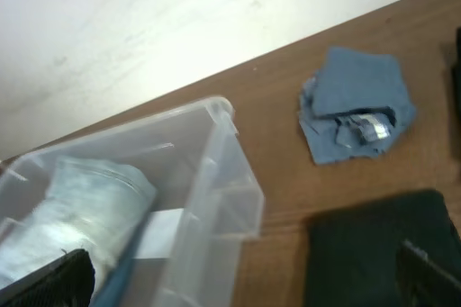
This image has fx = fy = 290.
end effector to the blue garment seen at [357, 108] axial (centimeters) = 24.2
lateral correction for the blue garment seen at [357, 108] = right
